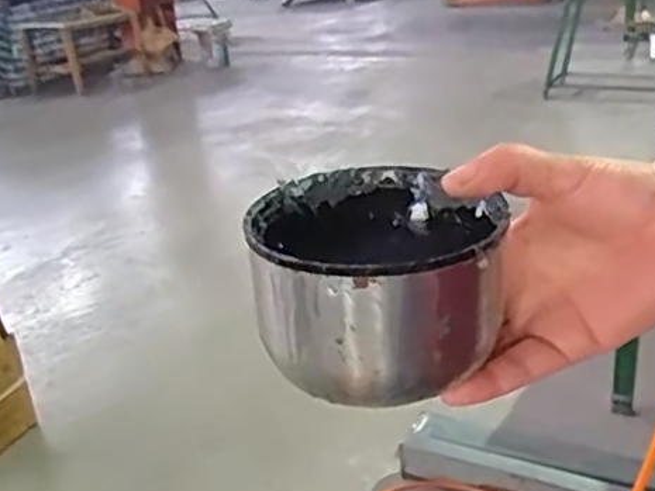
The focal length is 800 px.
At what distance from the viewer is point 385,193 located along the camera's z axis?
360 millimetres

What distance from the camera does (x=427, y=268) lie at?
0.881 feet

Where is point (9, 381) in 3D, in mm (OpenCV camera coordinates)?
(-896, 385, 2275)

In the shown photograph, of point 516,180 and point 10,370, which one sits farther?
point 10,370

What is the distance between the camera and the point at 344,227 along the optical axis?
0.357m

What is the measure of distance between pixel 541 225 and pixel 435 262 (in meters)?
0.100

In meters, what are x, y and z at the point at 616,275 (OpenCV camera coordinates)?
(0.120, 0.012, 0.327)

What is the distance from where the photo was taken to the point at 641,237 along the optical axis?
1.048 ft

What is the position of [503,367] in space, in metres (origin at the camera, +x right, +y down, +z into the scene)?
(0.072, 0.050, 0.323)

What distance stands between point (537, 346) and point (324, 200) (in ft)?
0.366

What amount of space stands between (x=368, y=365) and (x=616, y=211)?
122mm

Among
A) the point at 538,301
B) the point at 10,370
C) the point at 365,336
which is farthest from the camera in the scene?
the point at 10,370

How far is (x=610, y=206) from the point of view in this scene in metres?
0.320

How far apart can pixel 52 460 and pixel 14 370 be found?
295 millimetres

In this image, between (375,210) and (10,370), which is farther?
(10,370)

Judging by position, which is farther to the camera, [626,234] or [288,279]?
[626,234]

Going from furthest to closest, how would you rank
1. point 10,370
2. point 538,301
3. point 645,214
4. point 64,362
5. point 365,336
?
1. point 64,362
2. point 10,370
3. point 538,301
4. point 645,214
5. point 365,336

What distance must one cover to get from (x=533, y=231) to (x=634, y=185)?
0.050 m

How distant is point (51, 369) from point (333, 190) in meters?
2.556

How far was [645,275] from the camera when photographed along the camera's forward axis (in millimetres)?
320

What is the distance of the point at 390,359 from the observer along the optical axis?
284 millimetres

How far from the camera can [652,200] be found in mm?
319

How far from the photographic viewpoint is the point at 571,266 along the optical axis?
34.7 centimetres
